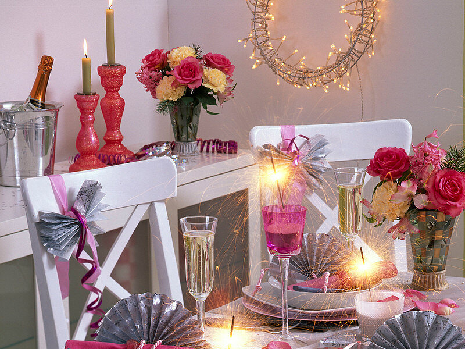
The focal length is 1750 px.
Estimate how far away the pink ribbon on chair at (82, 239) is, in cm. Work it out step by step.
Edges: (60, 175), (101, 318)
Actual size ≈ 26.3 cm
Apparent size = sqrt((101 - 60)^2 + (318 - 175)^2) = 149 px
Distance = focal length * actual size / apparent size = 1750 * 26.3 / 149 = 308.9 cm
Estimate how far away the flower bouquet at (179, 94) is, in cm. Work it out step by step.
Edges: (186, 46), (186, 155)
Actual size ≈ 27.3 cm
Apparent size = 155 - 46 = 109 px
Distance = focal length * actual size / apparent size = 1750 * 27.3 / 109 = 438.3 cm
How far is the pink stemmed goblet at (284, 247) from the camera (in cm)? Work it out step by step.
Edges: (284, 205), (284, 339)
Actual size ≈ 21.8 cm
Apparent size = 339 - 205 = 134 px
Distance = focal length * actual size / apparent size = 1750 * 21.8 / 134 = 284.7 cm
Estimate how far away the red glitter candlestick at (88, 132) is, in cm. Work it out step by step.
Edges: (80, 93), (87, 170)
Actual size ≈ 18.5 cm
Apparent size = sqrt((87 - 80)^2 + (170 - 93)^2) = 77 px
Distance = focal length * actual size / apparent size = 1750 * 18.5 / 77 = 420.5 cm
